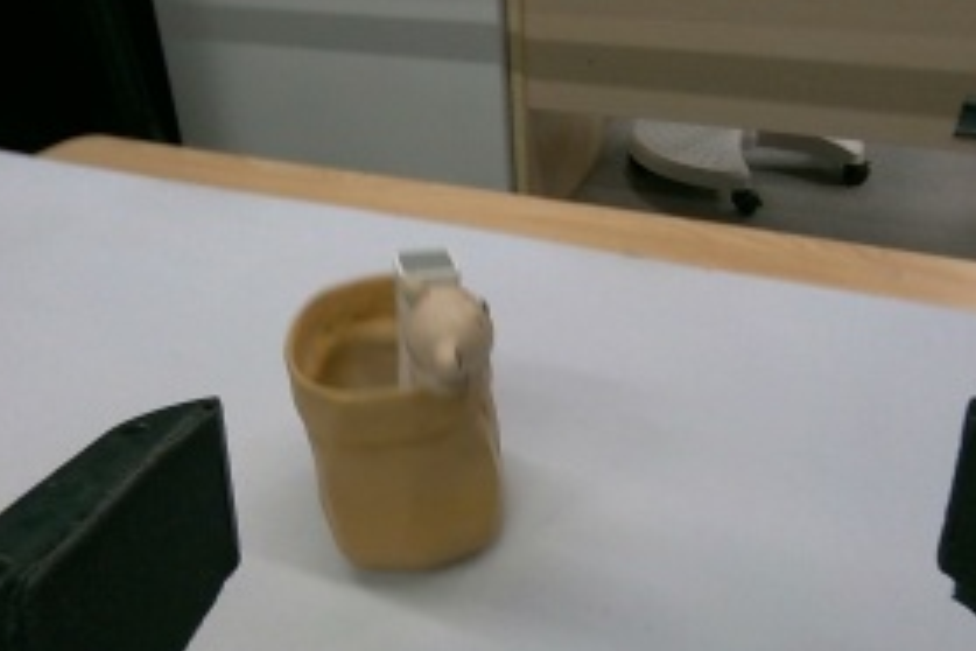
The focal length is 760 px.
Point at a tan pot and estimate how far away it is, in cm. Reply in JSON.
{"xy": [407, 453], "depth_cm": 23.6}
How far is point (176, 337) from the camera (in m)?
0.394
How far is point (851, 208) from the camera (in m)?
1.798
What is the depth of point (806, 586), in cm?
25.5
